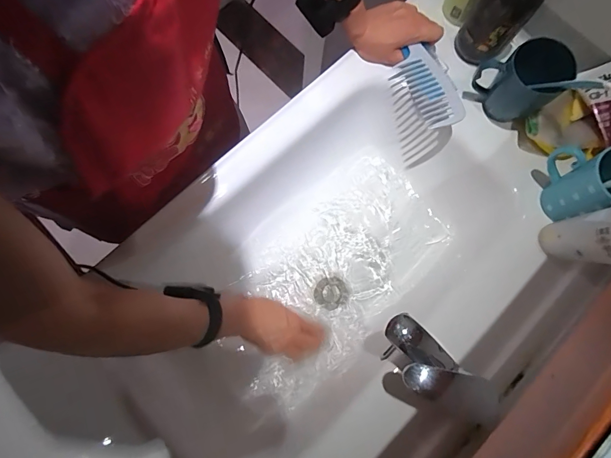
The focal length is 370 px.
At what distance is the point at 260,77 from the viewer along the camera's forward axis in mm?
1459

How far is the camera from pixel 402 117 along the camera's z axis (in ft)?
2.075

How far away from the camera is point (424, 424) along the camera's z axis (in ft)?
1.567

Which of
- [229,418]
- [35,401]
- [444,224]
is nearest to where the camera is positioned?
[35,401]

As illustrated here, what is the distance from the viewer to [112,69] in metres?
0.228

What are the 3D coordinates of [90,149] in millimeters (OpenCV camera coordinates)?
(-152, -56, 258)

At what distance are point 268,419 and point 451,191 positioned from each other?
1.651ft

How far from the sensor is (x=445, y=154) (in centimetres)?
64.1

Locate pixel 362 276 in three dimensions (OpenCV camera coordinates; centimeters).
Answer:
(10.3, 8.5, 67.0)

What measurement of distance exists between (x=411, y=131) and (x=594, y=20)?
0.387 meters

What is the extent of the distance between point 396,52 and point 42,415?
721mm

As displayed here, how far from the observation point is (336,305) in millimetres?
655

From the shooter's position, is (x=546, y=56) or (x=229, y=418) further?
(x=229, y=418)

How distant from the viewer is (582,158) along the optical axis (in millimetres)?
490

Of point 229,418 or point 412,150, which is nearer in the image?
point 229,418

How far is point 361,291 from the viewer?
0.662m

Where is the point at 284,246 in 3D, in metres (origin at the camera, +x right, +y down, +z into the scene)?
(-0.038, 0.031, 0.666)

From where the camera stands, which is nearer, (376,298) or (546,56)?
(546,56)

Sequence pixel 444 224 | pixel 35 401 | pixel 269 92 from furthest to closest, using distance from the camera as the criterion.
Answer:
pixel 269 92, pixel 444 224, pixel 35 401

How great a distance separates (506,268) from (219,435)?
0.514m

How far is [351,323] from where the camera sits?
0.644 m

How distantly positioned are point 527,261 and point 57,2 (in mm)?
623

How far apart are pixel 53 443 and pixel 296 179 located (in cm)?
51.5
